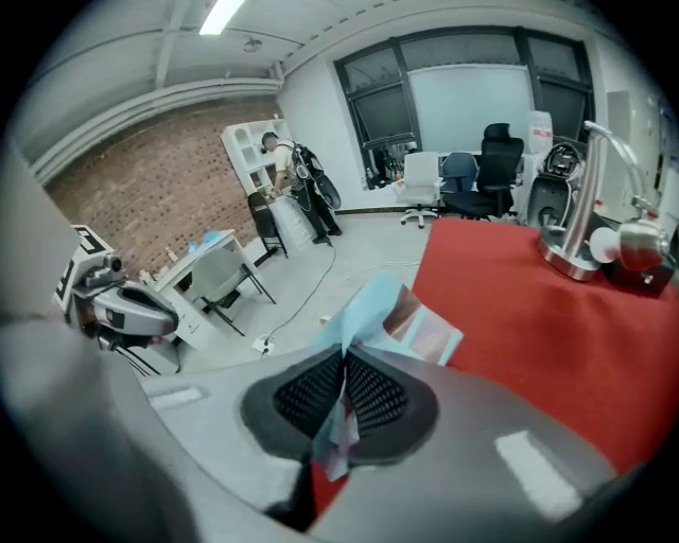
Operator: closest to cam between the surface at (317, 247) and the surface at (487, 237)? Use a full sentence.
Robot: Of the surface at (317, 247) and the surface at (487, 237), nearest the camera position is the surface at (487, 237).
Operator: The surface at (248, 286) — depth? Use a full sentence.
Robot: In this image, the depth of the surface at (248, 286) is roughly 1.8 meters.
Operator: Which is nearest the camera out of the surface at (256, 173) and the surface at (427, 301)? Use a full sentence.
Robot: Weighing the surface at (256, 173) against the surface at (427, 301) for camera distance, the nearer is the surface at (427, 301).
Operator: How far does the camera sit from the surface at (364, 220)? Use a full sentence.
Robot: In this image, the depth of the surface at (364, 220) is roughly 2.5 meters.
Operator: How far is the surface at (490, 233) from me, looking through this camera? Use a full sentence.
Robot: The z-distance from the camera to the surface at (490, 233) is 0.3 meters.
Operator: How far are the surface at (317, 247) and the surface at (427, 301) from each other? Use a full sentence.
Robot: The distance from the surface at (317, 247) to the surface at (427, 301) is 2.0 meters.
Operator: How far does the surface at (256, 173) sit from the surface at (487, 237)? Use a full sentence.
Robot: The 3D distance between the surface at (487, 237) and the surface at (256, 173) comes to 2.6 meters.
